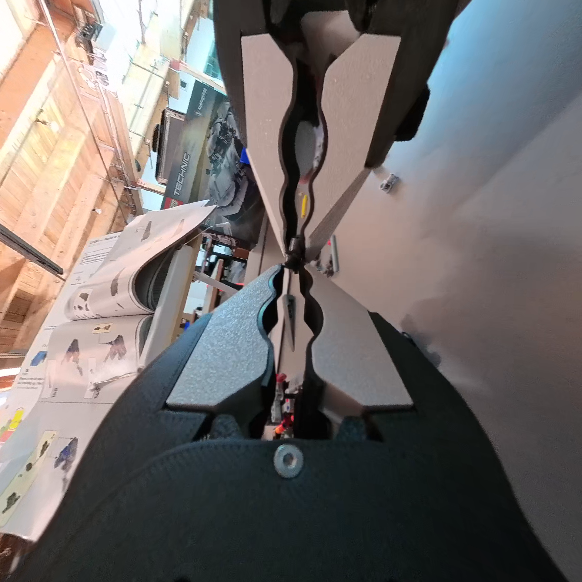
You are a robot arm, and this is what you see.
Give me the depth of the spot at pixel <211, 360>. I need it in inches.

3.0 in

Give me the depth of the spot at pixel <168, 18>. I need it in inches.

196.5 in

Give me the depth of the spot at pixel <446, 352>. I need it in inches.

5.7 in

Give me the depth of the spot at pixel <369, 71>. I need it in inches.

3.6 in

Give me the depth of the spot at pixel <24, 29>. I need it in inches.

118.0 in

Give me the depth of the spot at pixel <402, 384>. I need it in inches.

2.7 in

